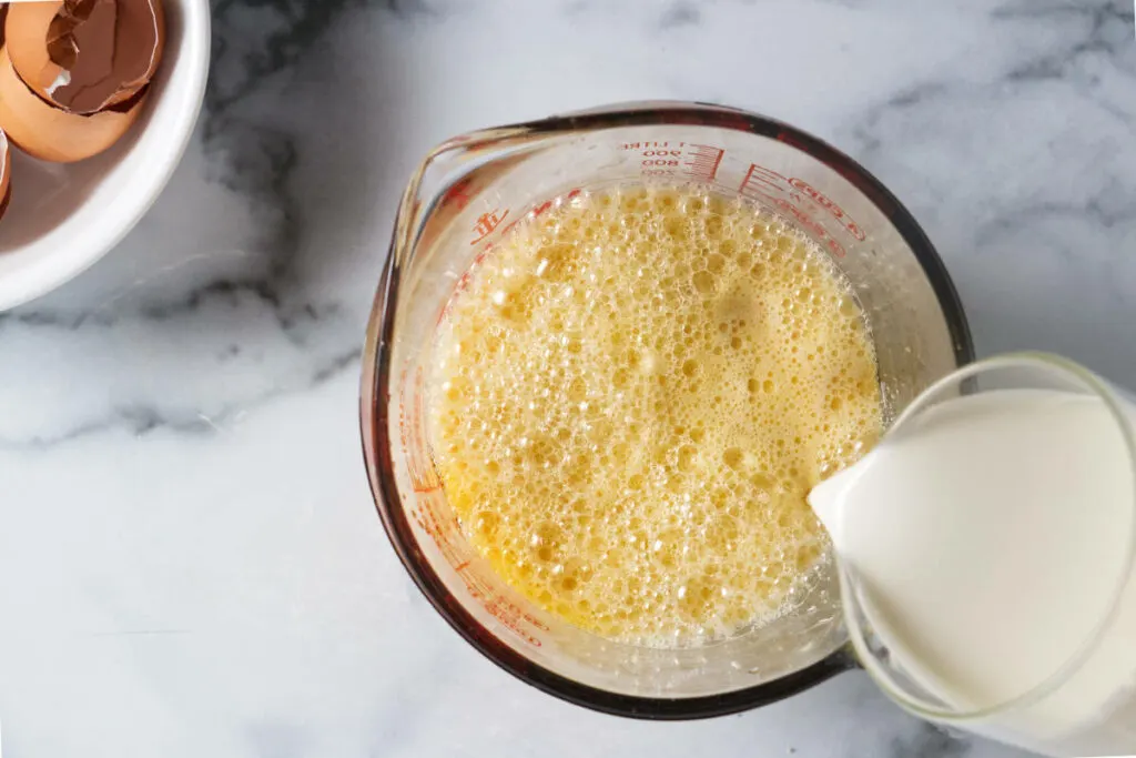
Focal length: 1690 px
**Tell me how far it is between the glass pitcher at 520,193 and the glass rim at 383,392. A rough figure will do.**
About 68 mm.

**What's the distance to the glass pitcher at 520,193 from the camera position? A rough figure will do.**
About 444 mm.

**Could you tell me the width of the glass rim at 383,392? A rough figure will do.**
About 146 mm.

**Judging by the image, how wide do you think the glass pitcher at 520,193 is? A rough figure will do.**
About 153 mm.

